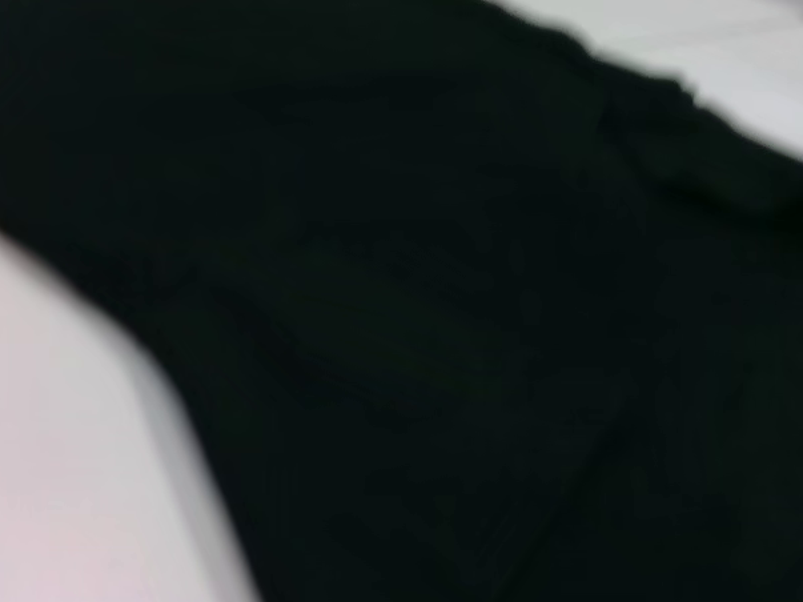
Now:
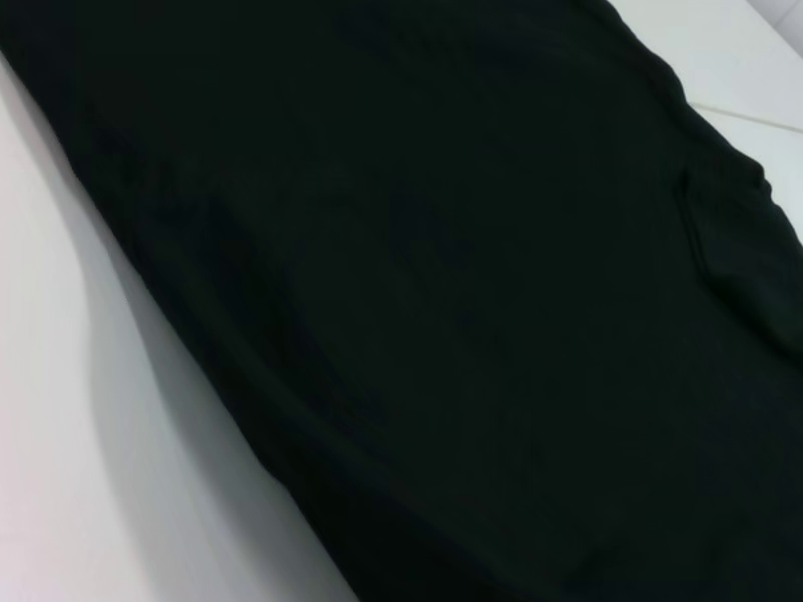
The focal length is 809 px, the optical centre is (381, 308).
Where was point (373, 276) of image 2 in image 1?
[360, 275]
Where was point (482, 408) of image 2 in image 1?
[488, 344]
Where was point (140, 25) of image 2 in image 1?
[104, 154]
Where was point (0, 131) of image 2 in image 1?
[21, 273]
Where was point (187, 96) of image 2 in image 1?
[159, 193]
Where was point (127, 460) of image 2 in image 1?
[203, 478]
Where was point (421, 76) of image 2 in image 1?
[354, 105]
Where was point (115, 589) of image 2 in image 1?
[224, 573]
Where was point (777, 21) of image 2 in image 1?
out of view
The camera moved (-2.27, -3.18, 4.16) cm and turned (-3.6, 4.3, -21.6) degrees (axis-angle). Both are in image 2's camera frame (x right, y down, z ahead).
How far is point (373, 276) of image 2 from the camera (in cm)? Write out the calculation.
Same point in image 1: (360, 275)
Lens distortion: small
Without the rotation = (360, 275) rotated by (3.6, -4.3, 21.6) degrees = (323, 208)
Parallax in y = 208 - 276 = -68 px
Pixels from centre = 208 - 308 = -100 px
Depth = (focal length · move down - pixels from centre · move ahead) / parallax = (809 · (-3.18) - (-100) · 4.16) / (-68) = (-2572.62 - (-416)) / (-68) = -2156.62 / (-68) = 31.7 cm
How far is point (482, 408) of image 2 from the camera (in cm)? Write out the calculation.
Same point in image 1: (488, 344)
Lens distortion: small
Without the rotation = (488, 344) rotated by (3.6, -4.3, 21.6) degrees = (417, 320)
Parallax in y = 320 - 408 = -88 px
Pixels from centre = 320 - 308 = 12 px
Depth = (focal length · move down - pixels from centre · move ahead) / parallax = (809 · (-3.18) - 12 · 4.16) / (-88) = (-2572.62 - 49.92) / (-88) = -2622.54 / (-88) = 29.8 cm
